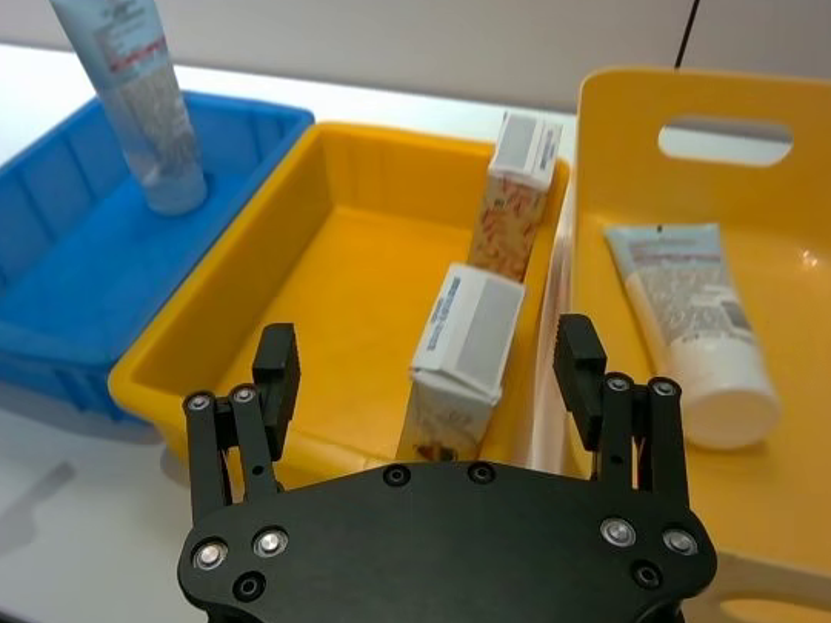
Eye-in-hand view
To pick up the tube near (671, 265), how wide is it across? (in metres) 0.053 metres
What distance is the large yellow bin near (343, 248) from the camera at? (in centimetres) 42.1 centimetres
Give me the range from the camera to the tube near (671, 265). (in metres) 0.374 metres
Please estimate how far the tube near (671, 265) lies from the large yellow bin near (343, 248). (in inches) 8.4 inches
